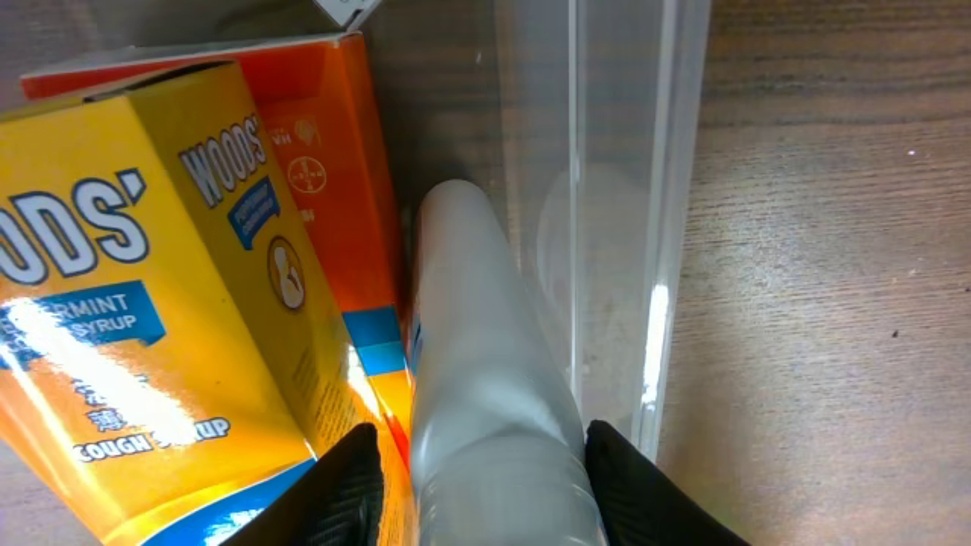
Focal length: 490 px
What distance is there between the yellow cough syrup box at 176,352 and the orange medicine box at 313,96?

roughly 2.3 in

